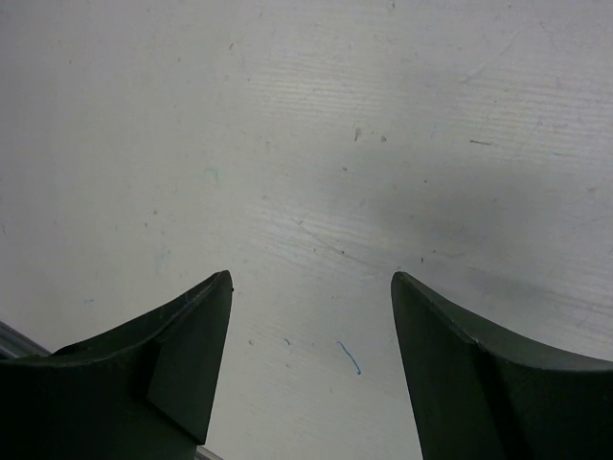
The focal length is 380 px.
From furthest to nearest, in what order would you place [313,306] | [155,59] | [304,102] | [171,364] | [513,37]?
[155,59], [313,306], [304,102], [513,37], [171,364]

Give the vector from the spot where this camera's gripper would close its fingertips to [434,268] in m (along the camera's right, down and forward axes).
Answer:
(0.066, 0.000, 0.053)

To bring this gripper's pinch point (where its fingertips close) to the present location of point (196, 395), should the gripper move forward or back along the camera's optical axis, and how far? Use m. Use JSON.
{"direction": "back", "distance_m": 0.044}

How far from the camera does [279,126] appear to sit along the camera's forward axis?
0.751 ft

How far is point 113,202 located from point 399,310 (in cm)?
26.7

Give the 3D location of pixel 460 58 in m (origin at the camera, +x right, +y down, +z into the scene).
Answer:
(0.070, -0.085, 0.180)

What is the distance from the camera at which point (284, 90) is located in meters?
0.223

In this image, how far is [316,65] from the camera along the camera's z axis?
21.2 centimetres

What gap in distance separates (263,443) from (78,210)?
0.253m

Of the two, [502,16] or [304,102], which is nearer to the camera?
[502,16]

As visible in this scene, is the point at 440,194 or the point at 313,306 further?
the point at 313,306

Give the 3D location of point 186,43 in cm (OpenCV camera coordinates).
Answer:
(-8.5, -12.8, 24.9)

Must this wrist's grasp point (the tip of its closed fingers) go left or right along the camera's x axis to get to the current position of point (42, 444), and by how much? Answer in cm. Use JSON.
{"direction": "left", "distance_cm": 3.6}

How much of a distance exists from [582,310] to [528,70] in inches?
4.50

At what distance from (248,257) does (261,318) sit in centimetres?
4.4

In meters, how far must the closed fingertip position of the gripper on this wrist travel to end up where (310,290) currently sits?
0.092

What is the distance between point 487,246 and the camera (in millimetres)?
189

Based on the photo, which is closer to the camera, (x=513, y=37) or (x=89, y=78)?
(x=513, y=37)

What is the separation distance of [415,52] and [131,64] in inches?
8.13

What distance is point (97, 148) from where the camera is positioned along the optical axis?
0.306 meters

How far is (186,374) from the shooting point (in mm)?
97

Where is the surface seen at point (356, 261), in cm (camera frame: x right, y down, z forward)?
(2.5, 1.5, 22.2)

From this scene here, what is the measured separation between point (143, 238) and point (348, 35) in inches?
8.42

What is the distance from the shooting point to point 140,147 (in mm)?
284

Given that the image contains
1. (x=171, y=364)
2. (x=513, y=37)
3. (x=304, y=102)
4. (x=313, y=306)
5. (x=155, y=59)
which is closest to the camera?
(x=171, y=364)

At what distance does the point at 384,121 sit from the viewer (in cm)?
20.1

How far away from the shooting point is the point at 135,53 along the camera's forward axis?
0.887 ft
